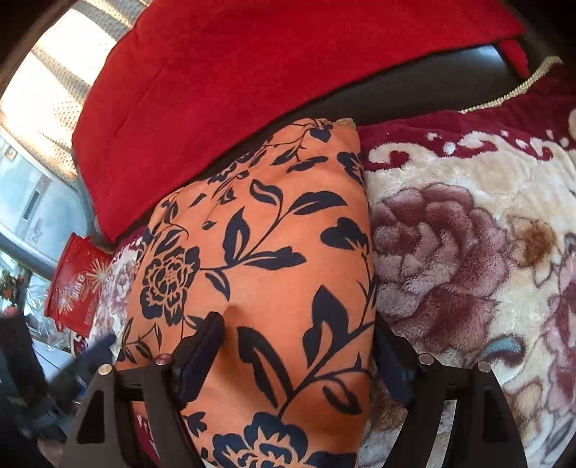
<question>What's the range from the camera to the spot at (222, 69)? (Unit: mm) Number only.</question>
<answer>279</answer>
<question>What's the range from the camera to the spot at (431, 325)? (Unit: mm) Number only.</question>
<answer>111</answer>
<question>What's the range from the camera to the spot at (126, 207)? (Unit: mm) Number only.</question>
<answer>506</answer>
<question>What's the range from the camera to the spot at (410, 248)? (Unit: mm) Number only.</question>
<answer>139</answer>
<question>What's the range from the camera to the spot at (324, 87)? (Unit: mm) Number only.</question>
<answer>266</answer>
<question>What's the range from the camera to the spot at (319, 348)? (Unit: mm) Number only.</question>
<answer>94</answer>
